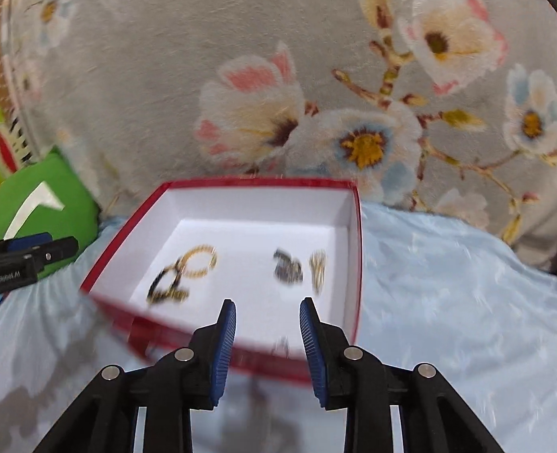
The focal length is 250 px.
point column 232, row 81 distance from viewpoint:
29.7 cm
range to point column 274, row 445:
16.7 cm
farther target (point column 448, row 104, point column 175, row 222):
point column 175, row 222
